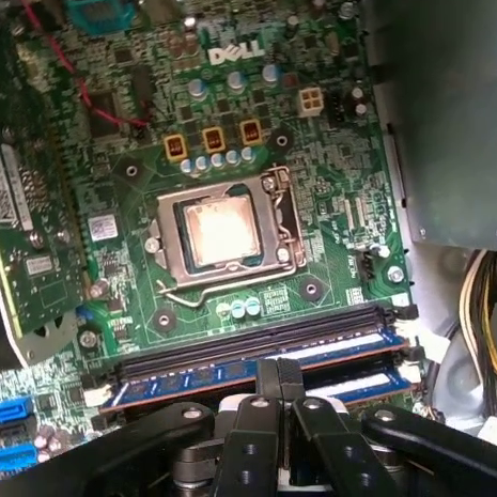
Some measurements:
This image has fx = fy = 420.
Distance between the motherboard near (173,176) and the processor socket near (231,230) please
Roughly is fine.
4 centimeters
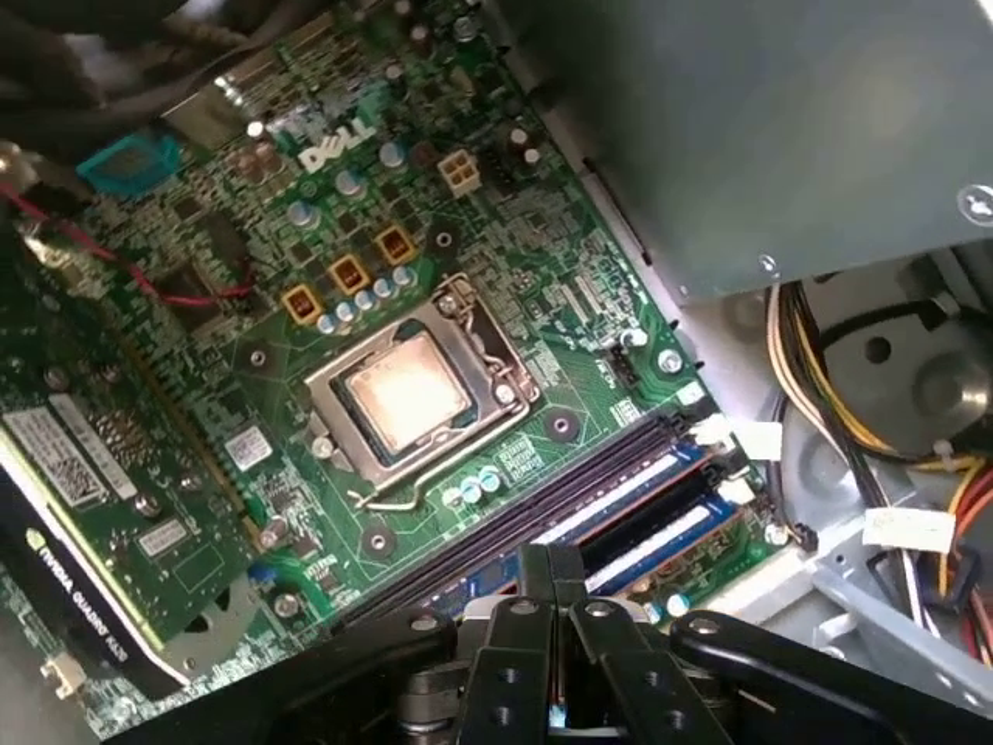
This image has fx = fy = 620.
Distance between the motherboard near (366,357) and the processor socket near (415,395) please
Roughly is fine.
2 centimeters
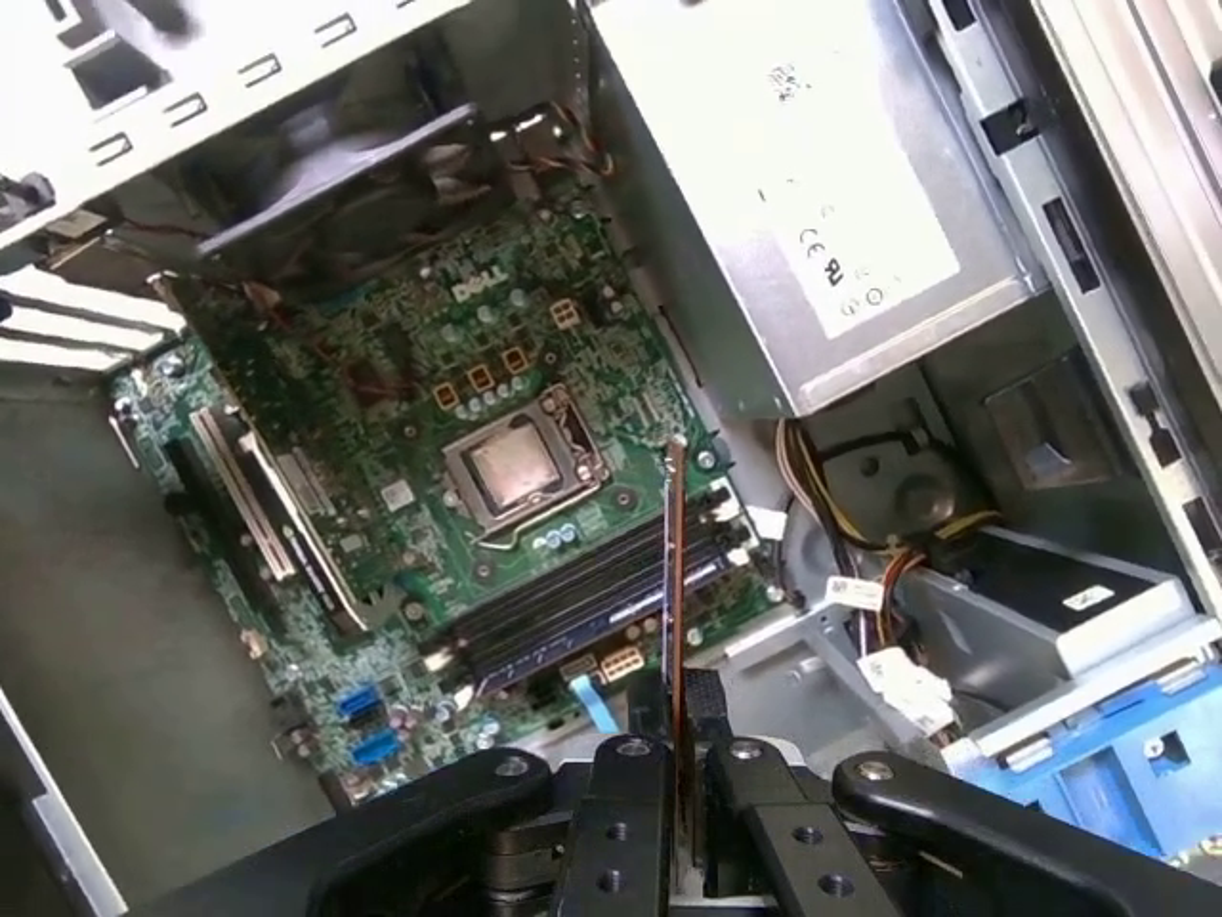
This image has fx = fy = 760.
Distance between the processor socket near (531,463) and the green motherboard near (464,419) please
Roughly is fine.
4 centimeters
